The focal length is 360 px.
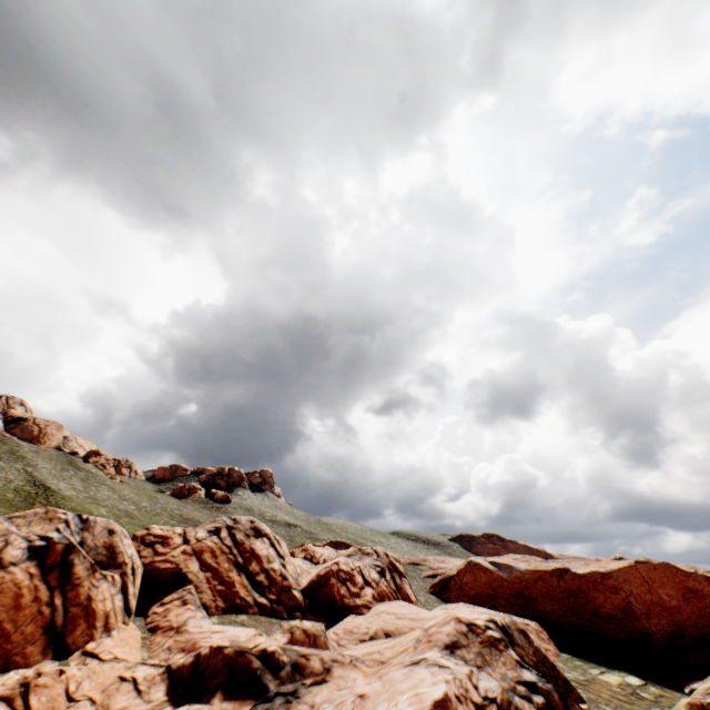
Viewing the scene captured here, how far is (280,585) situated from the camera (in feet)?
107

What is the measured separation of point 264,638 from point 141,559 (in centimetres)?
1634

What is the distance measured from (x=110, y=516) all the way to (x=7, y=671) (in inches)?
1322

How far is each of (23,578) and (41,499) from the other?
31.6 meters

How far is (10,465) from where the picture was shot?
51.0m

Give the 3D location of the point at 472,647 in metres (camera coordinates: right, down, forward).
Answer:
(5.77, 14.41, 17.50)

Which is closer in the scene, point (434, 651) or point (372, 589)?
point (434, 651)

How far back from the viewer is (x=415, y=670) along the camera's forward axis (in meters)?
16.0

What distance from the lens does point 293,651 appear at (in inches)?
780

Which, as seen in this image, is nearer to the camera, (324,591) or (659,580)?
(324,591)

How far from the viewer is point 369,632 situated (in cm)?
2834

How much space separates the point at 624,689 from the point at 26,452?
8405 centimetres

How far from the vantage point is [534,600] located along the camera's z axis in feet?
146

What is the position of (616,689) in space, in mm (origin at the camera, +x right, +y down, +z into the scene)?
(21860, 27986, 29703)

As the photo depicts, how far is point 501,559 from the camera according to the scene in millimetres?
48656

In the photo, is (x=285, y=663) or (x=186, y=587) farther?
(x=186, y=587)

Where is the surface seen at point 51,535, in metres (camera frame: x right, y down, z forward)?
(-18.68, 11.10, 21.86)

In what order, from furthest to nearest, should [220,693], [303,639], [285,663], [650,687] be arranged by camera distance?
[650,687], [303,639], [285,663], [220,693]

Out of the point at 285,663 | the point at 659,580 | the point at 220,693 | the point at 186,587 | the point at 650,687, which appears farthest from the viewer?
the point at 659,580

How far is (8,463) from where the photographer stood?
51531 millimetres

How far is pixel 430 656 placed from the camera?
16.9 m

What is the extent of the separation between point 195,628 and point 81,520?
10.9 m

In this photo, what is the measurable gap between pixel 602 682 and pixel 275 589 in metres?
29.4
